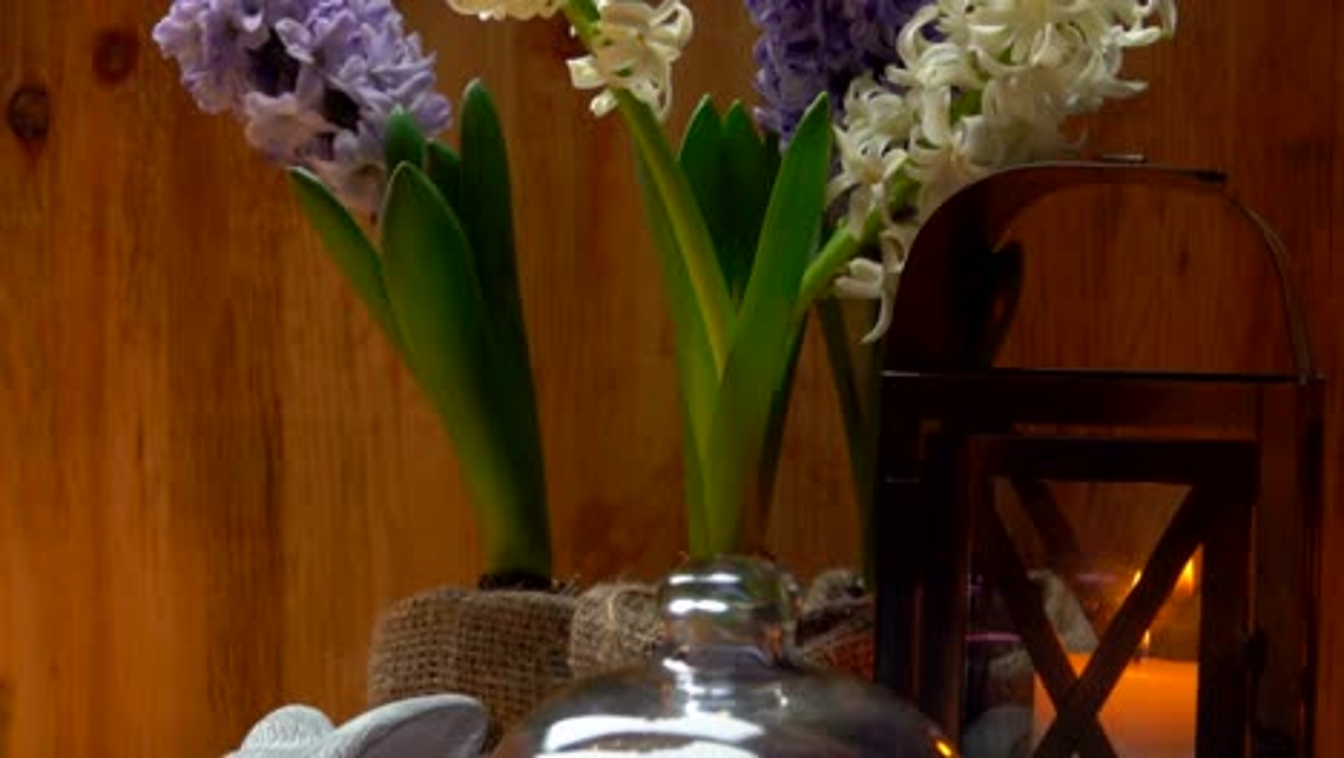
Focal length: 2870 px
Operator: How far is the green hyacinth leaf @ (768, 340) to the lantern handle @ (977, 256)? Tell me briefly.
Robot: Just about 0.3 ft.
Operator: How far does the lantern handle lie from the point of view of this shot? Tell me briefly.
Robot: The camera is 3.9 ft from the lantern handle.
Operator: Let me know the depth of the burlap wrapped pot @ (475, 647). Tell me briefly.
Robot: Close to 4.0 ft.
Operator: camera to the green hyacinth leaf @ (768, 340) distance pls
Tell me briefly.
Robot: Approximately 3.8 ft.
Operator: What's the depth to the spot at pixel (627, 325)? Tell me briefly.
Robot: Around 4.7 ft.
